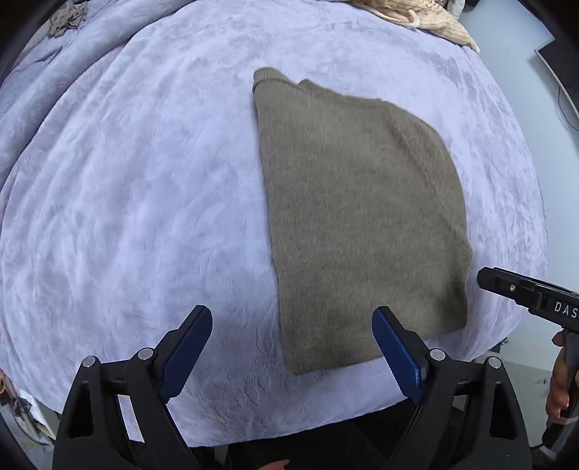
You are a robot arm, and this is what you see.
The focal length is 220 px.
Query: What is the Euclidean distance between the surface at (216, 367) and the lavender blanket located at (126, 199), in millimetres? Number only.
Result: 190
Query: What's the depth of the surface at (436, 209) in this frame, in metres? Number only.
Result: 0.194
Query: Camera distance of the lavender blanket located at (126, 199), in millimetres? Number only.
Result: 182
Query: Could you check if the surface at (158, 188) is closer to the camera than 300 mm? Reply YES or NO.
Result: YES
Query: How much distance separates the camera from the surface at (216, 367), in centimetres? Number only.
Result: 17.6
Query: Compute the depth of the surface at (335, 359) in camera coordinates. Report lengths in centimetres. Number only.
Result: 18.4
